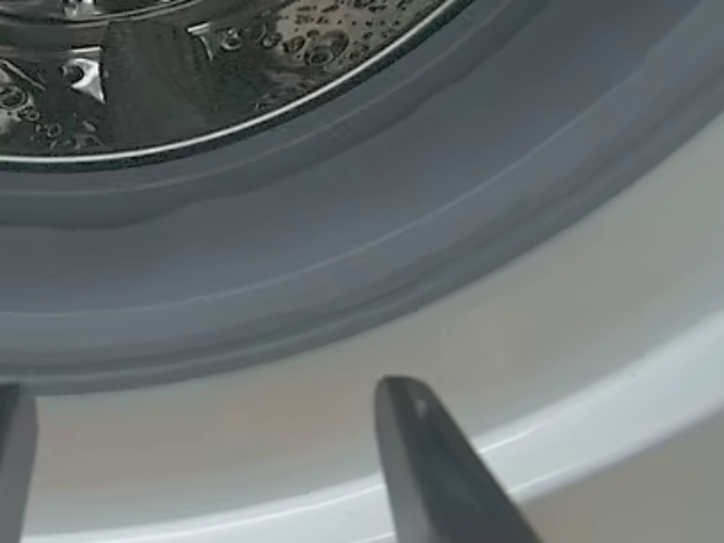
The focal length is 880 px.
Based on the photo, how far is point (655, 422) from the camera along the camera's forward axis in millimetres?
255

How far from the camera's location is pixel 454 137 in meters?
0.205

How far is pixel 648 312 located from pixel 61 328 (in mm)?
151

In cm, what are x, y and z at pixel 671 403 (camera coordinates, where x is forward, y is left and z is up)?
(25.3, -8.1, -3.5)

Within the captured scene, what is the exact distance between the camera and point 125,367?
8.18 inches

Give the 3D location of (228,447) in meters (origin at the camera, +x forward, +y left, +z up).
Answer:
(0.244, 0.037, -0.050)

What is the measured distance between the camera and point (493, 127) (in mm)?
200

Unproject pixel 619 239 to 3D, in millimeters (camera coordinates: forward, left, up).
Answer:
(224, -60, 7)

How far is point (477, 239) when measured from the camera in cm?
20.3

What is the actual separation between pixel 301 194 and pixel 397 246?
0.028 meters

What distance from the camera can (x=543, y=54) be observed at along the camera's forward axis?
20.1 centimetres

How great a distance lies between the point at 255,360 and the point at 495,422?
0.079 metres

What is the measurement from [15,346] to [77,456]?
5.0 cm

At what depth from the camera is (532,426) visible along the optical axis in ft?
0.860

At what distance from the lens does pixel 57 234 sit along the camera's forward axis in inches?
8.13

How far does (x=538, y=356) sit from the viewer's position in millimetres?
250
